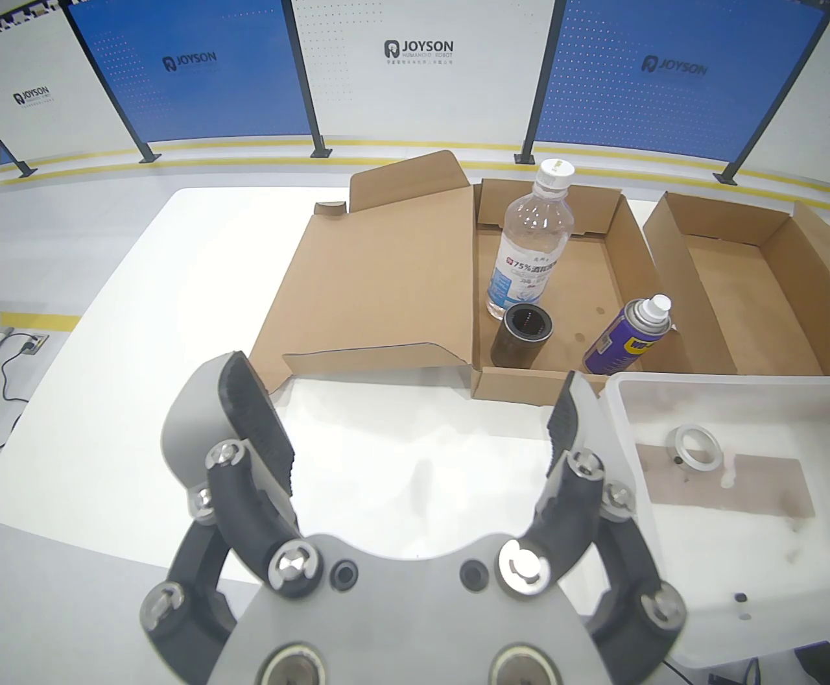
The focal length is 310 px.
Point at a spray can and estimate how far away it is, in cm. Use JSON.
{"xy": [640, 322], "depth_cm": 27.9}
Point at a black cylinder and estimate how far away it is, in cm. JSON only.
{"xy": [526, 329], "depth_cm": 33.4}
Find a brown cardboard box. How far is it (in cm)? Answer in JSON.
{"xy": [744, 277], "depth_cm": 43.2}
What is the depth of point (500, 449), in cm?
32.1
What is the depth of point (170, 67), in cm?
188.5
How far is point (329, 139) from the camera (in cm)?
223.7
